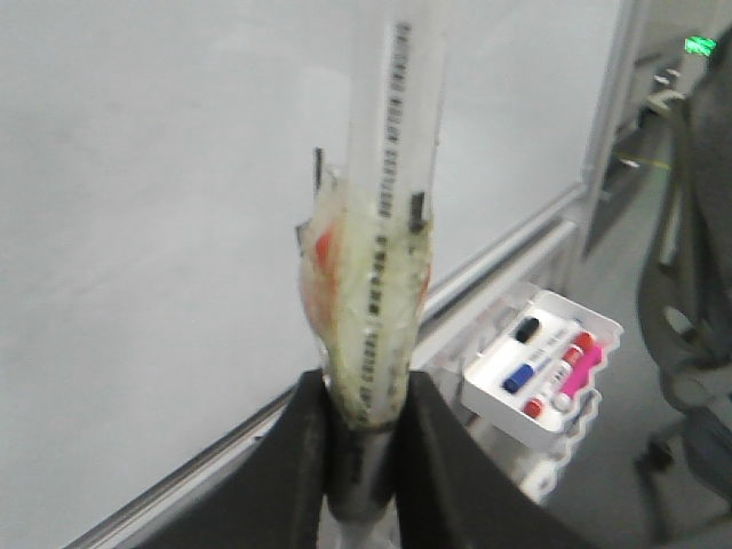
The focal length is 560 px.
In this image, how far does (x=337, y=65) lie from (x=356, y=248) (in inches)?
5.30

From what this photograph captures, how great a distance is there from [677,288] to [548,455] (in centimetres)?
38.3

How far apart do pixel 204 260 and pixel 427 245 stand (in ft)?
0.37

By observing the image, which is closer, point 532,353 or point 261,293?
point 261,293

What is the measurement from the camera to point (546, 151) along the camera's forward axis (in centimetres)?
46.2

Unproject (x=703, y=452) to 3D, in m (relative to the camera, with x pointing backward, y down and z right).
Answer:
(-0.822, 0.290, 0.487)

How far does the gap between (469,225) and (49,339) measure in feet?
0.89

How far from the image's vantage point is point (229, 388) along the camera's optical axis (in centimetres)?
22.0

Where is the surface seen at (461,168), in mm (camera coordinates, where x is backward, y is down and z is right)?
(-331, -49, 56)

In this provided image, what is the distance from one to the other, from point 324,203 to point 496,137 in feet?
0.94

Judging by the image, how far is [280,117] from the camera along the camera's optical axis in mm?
192

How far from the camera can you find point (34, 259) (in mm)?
140

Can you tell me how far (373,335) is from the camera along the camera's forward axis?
0.10 m

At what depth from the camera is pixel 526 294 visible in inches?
23.35

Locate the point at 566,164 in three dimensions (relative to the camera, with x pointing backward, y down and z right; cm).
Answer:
(-52.4, -8.1, 18.5)

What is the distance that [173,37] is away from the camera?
15.0cm

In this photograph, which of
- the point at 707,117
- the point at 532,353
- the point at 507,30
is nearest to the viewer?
the point at 507,30

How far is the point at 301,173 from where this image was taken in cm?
21.1

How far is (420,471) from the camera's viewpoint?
0.275ft

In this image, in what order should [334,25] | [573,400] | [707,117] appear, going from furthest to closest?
[707,117]
[573,400]
[334,25]

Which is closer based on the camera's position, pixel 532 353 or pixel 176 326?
pixel 176 326

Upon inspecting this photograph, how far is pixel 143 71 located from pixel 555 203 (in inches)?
17.60

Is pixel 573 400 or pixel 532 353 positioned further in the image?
pixel 532 353
